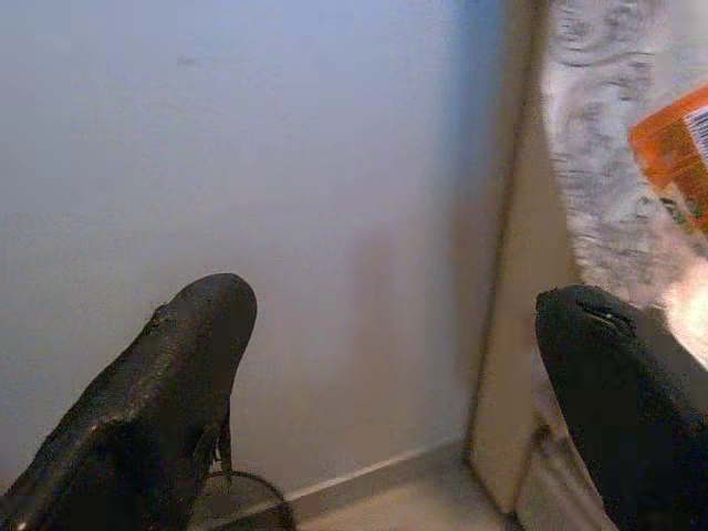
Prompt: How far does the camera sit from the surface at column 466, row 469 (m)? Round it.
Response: 0.97

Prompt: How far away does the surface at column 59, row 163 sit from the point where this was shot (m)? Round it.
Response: 0.44

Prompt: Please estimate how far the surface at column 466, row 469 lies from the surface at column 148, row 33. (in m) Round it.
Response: 0.95

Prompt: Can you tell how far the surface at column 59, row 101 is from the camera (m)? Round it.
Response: 0.41

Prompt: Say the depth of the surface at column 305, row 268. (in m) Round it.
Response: 0.59

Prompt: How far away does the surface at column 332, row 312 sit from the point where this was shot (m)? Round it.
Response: 0.64

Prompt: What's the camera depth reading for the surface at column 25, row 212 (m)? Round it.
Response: 0.45

